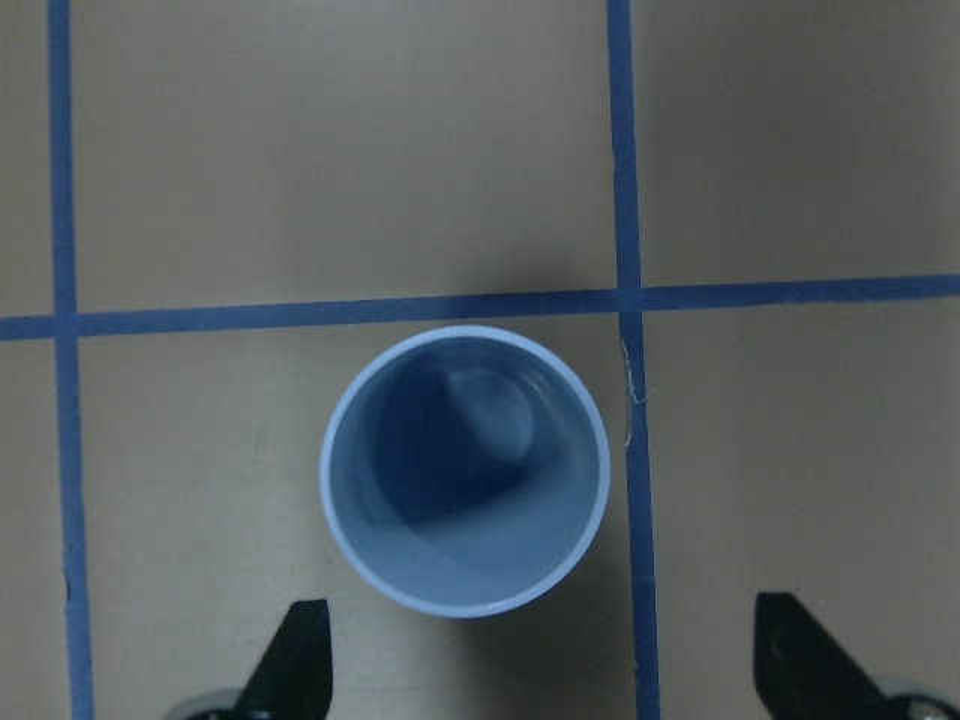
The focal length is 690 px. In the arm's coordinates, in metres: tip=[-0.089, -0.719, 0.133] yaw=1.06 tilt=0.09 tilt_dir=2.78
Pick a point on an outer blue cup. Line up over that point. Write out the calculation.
Outer blue cup: pixel (465, 458)
Going straight down, the gripper lands at: (532, 582)
Gap right in the picture ≈ -0.021 m
Gap up in the picture ≈ 0.016 m
Picture right, in the arm's axes = (cos(yaw), sin(yaw)) = (cos(1.06), sin(1.06)) = (0.489, 0.872)
Picture up, in the arm's axes = (-sin(yaw), cos(yaw)) = (-0.872, 0.489)
Move = gap right × picture right + gap up × picture up = -0.021 × (0.489, 0.872) + 0.016 × (-0.872, 0.489) = (-0.024, -0.010) m
New position = tip + move = (-0.089, -0.719) + (-0.024, -0.010) = (-0.113, -0.729) m
Length of the move = √((-0.024)² + (-0.010)²) = 0.026 m
Lined up before the move (within 0.02 m)? 0.026 ≥ 0.02, so no
